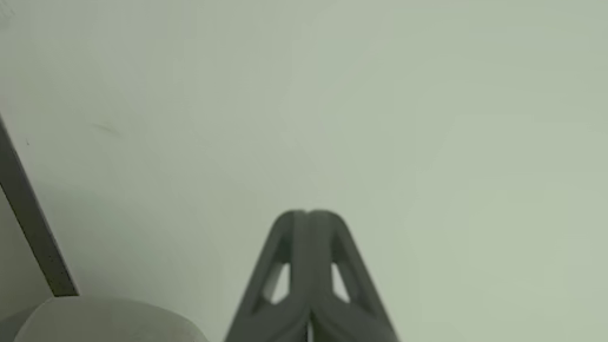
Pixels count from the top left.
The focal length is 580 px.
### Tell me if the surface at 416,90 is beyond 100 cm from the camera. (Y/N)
N

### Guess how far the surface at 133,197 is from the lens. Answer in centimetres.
65.7 cm

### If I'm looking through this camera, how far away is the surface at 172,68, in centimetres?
55.9 cm

